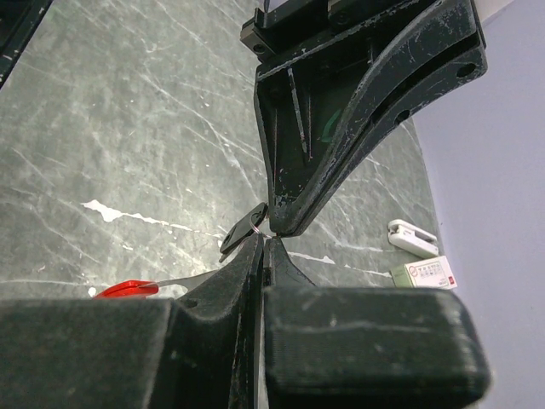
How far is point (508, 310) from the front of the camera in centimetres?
54.7

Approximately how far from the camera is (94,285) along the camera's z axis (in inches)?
12.28

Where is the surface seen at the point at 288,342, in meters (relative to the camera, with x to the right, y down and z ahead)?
(0.001, 0.013, 0.031)

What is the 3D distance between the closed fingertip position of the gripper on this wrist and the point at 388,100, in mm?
83

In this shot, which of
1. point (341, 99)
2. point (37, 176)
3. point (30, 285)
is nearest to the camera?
point (341, 99)

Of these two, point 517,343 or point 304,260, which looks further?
point 517,343

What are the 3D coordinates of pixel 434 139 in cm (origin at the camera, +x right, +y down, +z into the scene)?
(35.8, -14.4, 76.6)

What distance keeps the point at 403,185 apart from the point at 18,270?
2.003 feet

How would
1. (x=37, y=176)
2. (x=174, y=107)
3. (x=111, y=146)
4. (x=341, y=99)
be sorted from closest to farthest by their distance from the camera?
(x=341, y=99) < (x=37, y=176) < (x=111, y=146) < (x=174, y=107)

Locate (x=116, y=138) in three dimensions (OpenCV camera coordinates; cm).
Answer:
(-18.7, -7.3, 38.3)

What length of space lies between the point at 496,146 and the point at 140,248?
65.0 cm

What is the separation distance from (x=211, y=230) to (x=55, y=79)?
24.4 cm

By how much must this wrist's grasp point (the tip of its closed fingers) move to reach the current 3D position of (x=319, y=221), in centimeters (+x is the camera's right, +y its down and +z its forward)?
(6.4, 1.3, 35.1)

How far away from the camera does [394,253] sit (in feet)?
1.850

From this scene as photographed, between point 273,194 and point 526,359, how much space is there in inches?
22.44

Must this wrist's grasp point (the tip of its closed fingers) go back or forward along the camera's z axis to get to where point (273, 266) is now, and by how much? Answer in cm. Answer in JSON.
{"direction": "back", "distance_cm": 4.7}

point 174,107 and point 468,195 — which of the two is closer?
point 174,107

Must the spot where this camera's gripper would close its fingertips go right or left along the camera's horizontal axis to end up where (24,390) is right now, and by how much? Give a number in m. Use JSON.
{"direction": "left", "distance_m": 0.019}

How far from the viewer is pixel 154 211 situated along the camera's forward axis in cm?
37.2

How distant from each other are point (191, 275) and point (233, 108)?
260mm

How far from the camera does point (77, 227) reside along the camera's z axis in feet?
1.065

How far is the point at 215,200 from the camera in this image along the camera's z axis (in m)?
0.420

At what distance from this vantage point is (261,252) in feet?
0.400

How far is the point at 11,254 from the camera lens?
0.946 feet

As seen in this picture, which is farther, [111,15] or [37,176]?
[111,15]

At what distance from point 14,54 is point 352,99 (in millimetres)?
401

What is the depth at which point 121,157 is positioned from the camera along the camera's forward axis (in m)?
0.377
